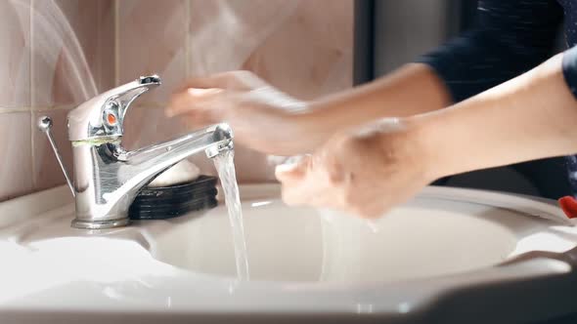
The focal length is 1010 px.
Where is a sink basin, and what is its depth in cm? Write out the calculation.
Position in the image: (343, 243)
Edges: (155, 246), (516, 240)
Apparent size = √((516 - 155)² + (246 - 240)²) = 361 px
Physical size ≈ 36.3 cm
Distance = focal length · physical size / apparent size = 1010 · 36.3 / 361 = 101.6 cm
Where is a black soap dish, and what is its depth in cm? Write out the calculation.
Position in the image: (174, 199)
Edges: (128, 210), (216, 189)
Apparent size = √((216 - 128)² + (210 - 189)²) = 90 px
Physical size ≈ 8.7 cm
Distance = focal length · physical size / apparent size = 1010 · 8.7 / 90 = 97.6 cm
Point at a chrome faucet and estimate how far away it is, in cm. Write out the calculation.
Position in the image: (120, 165)
Edges: (67, 181), (226, 124)
Apparent size = √((226 - 67)² + (181 - 124)²) = 169 px
Physical size ≈ 14.9 cm
Distance = focal length · physical size / apparent size = 1010 · 14.9 / 169 = 89.0 cm
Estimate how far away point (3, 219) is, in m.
0.88
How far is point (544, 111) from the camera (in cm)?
73.9
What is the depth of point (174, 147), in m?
0.90
